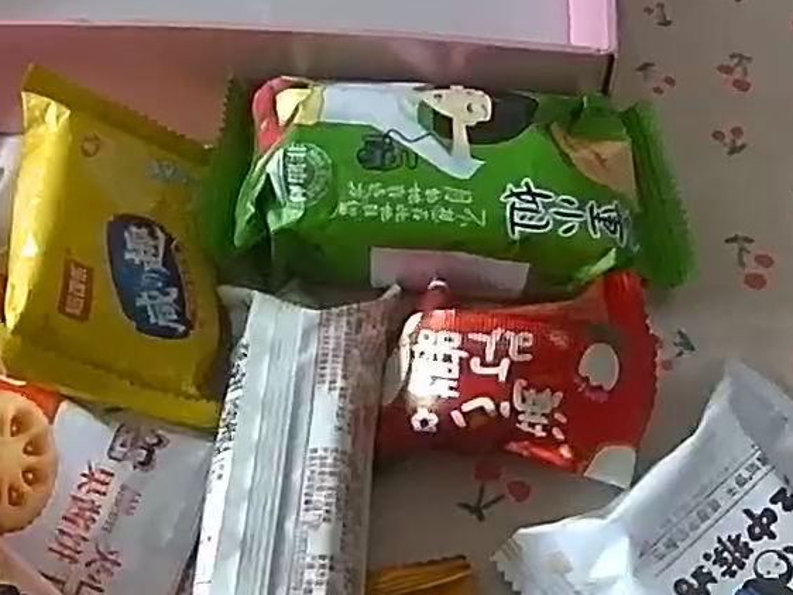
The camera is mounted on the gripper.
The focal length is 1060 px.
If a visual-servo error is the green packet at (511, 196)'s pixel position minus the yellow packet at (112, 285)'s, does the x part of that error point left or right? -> right
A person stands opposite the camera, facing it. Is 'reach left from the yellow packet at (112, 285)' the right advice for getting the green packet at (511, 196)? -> yes
